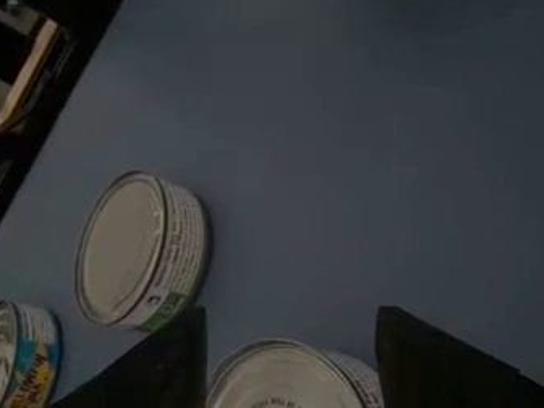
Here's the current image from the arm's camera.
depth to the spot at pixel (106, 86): 427 millimetres
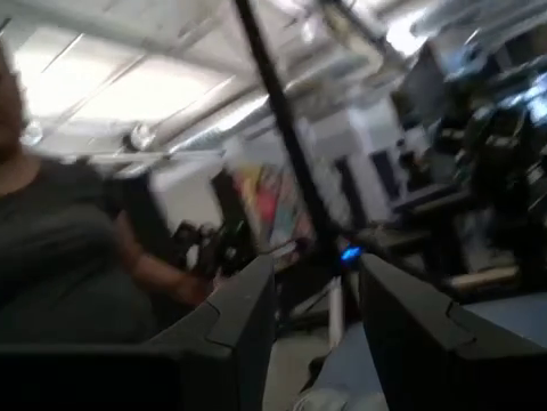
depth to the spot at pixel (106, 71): 3821 millimetres
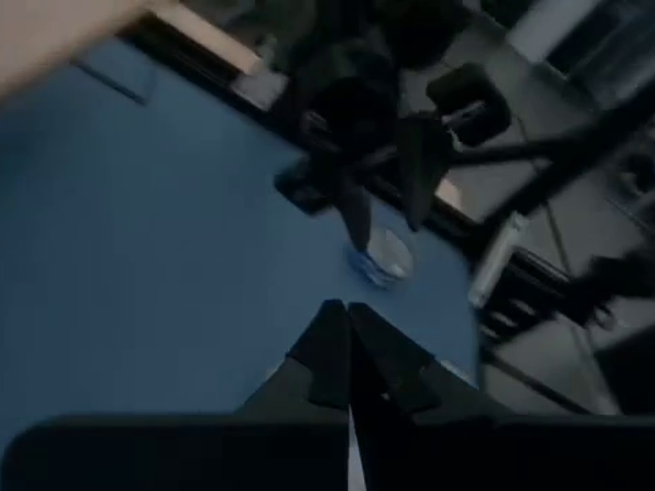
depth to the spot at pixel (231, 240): 480 millimetres
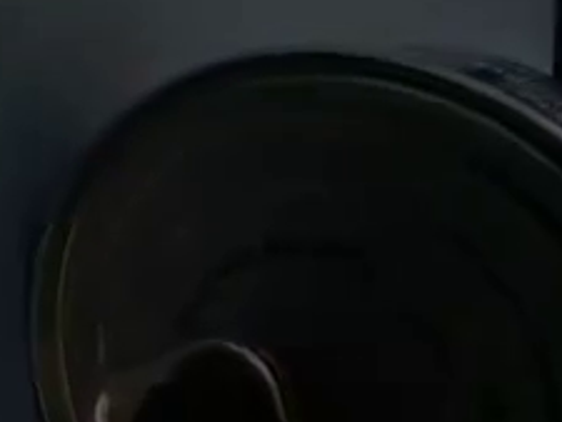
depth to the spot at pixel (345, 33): 209 millimetres
